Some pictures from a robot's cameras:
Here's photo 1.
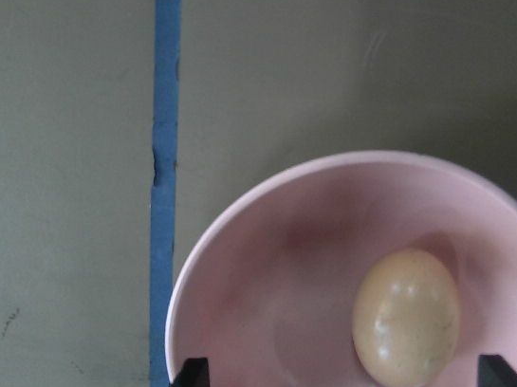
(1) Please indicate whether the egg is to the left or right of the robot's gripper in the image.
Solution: right
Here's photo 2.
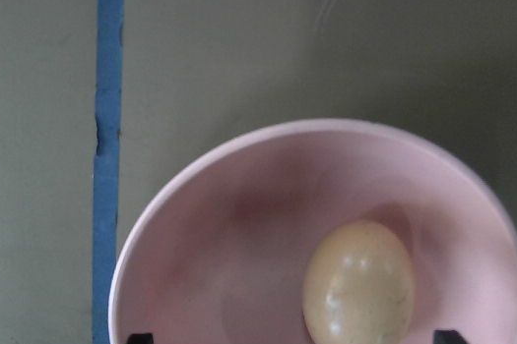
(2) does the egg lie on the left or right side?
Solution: right
